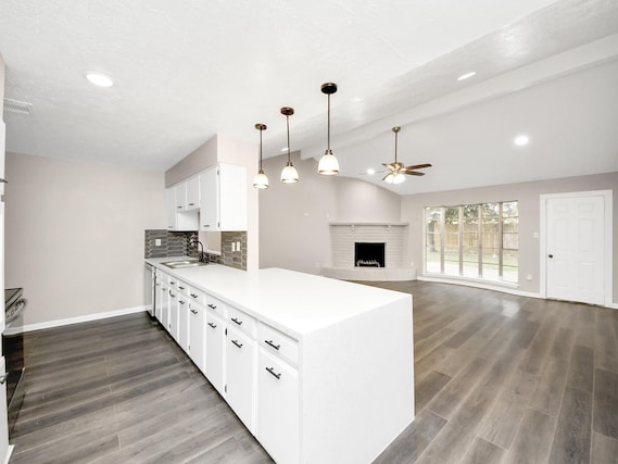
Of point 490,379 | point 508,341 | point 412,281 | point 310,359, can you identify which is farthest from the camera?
point 412,281

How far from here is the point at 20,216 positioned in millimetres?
3553

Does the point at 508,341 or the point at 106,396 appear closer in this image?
the point at 106,396

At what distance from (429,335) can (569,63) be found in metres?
3.09

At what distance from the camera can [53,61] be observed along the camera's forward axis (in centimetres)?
169

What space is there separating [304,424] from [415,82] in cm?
225

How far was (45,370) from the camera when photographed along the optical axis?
263cm

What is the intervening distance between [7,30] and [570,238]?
23.6ft

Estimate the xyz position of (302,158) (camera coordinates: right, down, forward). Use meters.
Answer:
(-0.15, -1.71, 6.43)

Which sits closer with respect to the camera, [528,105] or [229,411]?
[229,411]

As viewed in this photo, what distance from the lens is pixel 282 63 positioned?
5.74 ft

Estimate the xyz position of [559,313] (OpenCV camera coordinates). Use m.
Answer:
(3.90, 1.27, 4.27)

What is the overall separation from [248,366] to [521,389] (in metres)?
2.26

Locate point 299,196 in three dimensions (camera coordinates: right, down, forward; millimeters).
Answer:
(-236, -861, 6694)

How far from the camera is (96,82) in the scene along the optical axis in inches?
75.3

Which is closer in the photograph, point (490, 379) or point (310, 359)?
point (310, 359)

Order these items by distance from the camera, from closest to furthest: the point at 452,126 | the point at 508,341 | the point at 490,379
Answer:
the point at 490,379
the point at 508,341
the point at 452,126

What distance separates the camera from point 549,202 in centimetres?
514

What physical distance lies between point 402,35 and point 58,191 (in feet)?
15.0

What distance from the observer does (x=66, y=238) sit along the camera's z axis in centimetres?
387

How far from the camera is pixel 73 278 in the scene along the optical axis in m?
3.93

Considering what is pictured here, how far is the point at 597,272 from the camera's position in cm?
464

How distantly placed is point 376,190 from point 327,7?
622cm
